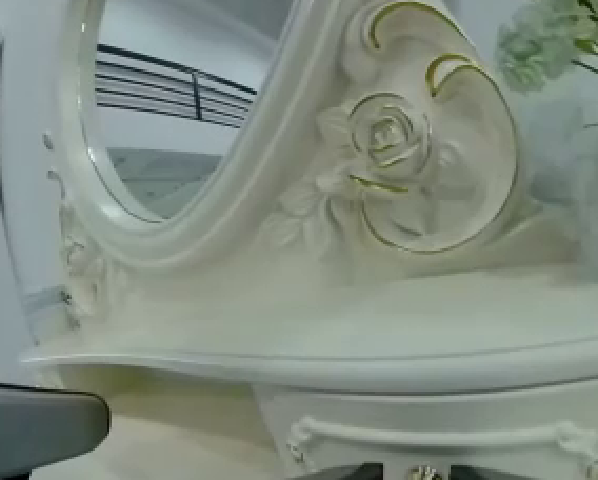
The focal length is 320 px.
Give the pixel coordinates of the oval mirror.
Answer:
(167, 36)

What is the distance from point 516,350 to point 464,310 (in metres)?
0.052

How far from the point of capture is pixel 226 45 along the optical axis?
4.342 metres

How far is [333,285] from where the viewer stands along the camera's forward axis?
257 millimetres

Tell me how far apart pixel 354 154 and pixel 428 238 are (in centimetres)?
8.1

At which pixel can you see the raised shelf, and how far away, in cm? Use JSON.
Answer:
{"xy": [430, 331], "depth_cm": 10.4}

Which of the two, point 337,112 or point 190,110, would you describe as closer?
point 337,112

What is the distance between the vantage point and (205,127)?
14.447ft

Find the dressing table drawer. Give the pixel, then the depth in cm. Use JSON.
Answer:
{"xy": [472, 411], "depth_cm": 8.5}

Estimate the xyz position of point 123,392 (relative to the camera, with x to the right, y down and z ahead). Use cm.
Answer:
(-25.6, 19.3, 41.4)

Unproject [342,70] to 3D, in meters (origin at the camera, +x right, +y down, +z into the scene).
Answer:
(0.025, -0.127, 0.234)

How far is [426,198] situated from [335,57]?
0.125 metres

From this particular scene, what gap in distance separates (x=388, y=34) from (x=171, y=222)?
260 millimetres

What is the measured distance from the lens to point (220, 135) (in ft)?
14.783

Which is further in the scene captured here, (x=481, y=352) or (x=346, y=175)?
(x=346, y=175)

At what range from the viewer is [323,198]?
253mm

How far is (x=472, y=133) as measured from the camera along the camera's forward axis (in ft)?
0.607

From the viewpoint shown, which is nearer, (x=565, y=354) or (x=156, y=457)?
(x=565, y=354)

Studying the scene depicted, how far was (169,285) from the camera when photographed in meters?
0.371

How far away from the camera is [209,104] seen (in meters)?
4.511
